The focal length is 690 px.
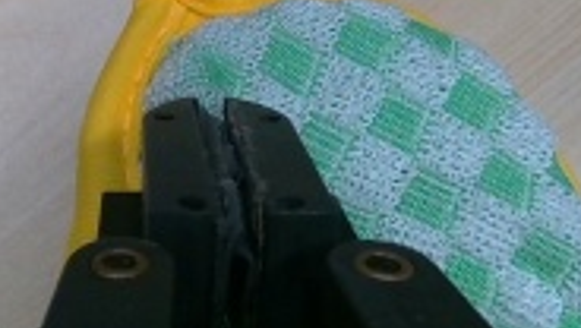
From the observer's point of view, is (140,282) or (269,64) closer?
(140,282)

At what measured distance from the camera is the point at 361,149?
0.138m

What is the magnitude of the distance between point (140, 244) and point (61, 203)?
102 mm

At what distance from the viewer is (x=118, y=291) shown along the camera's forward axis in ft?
0.218

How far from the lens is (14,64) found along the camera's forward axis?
0.573ft

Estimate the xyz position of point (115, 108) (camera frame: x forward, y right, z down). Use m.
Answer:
(0.131, -0.035, -0.011)

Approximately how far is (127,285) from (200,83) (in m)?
0.074

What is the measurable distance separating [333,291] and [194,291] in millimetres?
17

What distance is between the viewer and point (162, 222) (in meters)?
0.079

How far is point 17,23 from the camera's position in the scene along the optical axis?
0.584 ft

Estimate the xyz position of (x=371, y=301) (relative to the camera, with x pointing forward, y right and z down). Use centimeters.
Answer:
(7.1, 0.7, 1.3)

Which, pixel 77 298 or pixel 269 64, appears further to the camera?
pixel 269 64

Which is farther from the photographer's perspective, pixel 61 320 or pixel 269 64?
pixel 269 64

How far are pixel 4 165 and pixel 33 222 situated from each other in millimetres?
17

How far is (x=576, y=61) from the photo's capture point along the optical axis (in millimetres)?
210

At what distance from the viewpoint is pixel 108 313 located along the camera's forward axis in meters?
0.063

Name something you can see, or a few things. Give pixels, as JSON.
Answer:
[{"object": "checked cloth", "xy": [431, 137]}]

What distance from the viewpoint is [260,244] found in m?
0.081
